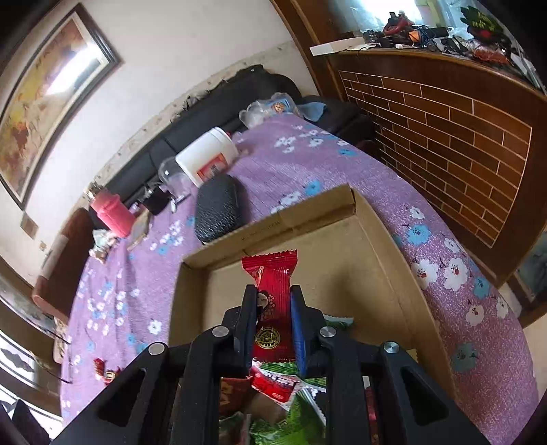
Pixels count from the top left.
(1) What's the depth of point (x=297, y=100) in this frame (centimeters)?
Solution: 114.3 centimeters
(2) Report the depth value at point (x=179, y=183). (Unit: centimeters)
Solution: 43.1 centimeters
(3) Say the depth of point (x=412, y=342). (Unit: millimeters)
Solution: 112 millimeters
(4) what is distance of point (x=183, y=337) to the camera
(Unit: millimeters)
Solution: 184 millimeters
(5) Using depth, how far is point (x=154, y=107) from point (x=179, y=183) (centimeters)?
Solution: 128.4 centimeters
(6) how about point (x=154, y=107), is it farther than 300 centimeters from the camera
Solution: no
